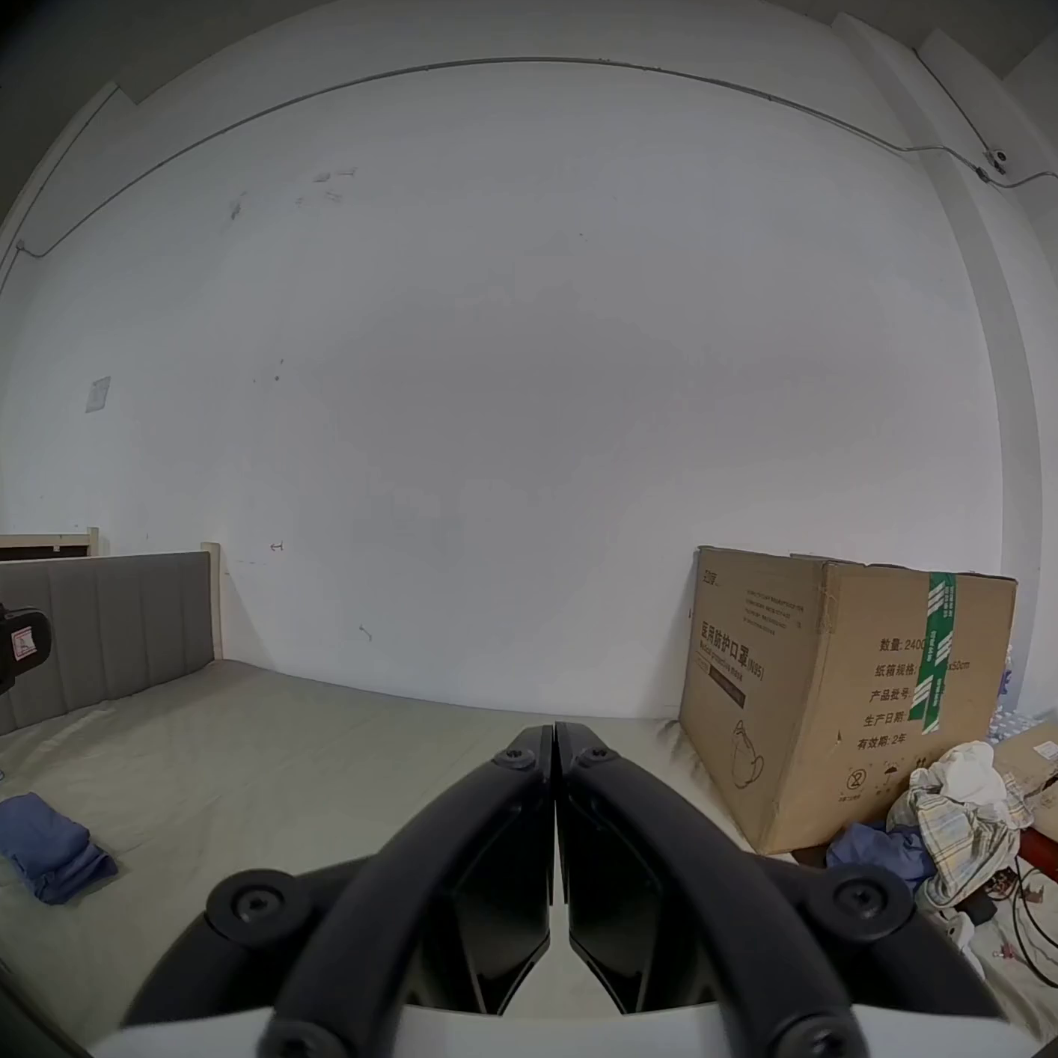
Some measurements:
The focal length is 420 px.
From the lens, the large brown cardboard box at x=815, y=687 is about 0.53m away.
